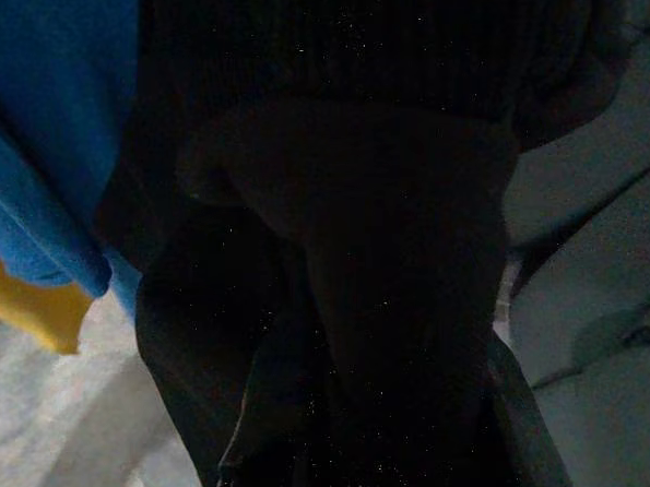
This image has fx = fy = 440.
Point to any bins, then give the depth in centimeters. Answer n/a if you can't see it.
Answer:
n/a
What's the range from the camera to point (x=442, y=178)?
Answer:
5.7 cm
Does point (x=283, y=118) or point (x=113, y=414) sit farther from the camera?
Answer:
Point (x=113, y=414)
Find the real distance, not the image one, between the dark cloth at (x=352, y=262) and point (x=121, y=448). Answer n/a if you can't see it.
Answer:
69.7 cm
